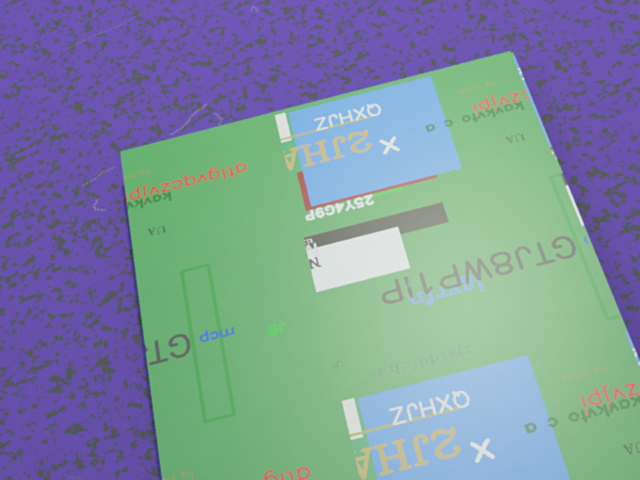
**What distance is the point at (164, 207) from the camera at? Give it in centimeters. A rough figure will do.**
52

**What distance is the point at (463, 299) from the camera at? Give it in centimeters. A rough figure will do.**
47

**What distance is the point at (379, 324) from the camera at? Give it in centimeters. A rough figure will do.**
47

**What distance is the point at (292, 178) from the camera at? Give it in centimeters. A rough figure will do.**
52

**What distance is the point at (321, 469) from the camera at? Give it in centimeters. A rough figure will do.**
44

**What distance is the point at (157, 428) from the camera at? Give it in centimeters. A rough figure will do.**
46

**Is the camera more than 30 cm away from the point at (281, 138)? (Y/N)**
Y

